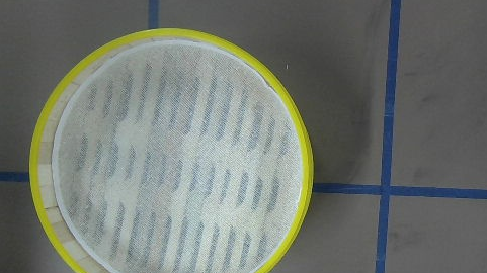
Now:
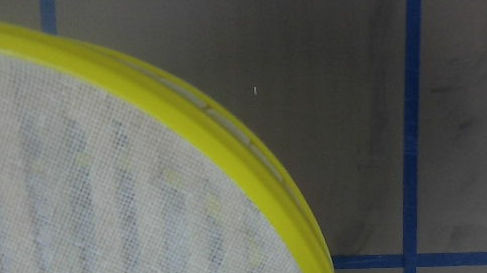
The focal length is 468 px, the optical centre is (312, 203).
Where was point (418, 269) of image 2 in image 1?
[391, 197]
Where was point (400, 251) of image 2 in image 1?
[379, 183]
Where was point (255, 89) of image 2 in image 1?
[287, 66]
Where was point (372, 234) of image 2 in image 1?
[360, 170]
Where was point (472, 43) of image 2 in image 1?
[433, 44]
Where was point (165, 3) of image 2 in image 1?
[231, 6]
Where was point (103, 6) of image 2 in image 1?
[190, 5]
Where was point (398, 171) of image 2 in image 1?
[380, 127]
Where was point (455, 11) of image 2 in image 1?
[422, 22]
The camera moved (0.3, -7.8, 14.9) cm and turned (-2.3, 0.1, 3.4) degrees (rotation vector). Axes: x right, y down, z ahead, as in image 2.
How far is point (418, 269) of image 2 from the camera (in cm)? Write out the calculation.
In image 1: (391, 197)
Lens distortion: small
Without the rotation = (391, 197) rotated by (2.3, -0.1, -3.4) degrees = (389, 174)
Shift in y = 174 − 269 = -95 px
Pixels from centre = 174 − 203 = -29 px
Depth = (focal length × move down − pixels from centre × move ahead) / shift = (468 × (-7.8) − (-29) × 14.9) / (-95) = (-3650.4 − (-432.1)) / (-95) = -3218.3 / (-95) = 33.9 cm
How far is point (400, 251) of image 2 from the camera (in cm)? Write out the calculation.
In image 1: (379, 183)
Lens distortion: small
Without the rotation = (379, 183) rotated by (2.3, -0.1, -3.4) degrees = (376, 160)
Shift in y = 160 − 251 = -91 px
Pixels from centre = 160 − 203 = -43 px
Depth = (focal length × move down − pixels from centre × move ahead) / shift = (468 × (-7.8) − (-43) × 14.9) / (-91) = (-3650.4 − (-640.7)) / (-91) = -3009.7 / (-91) = 33.1 cm
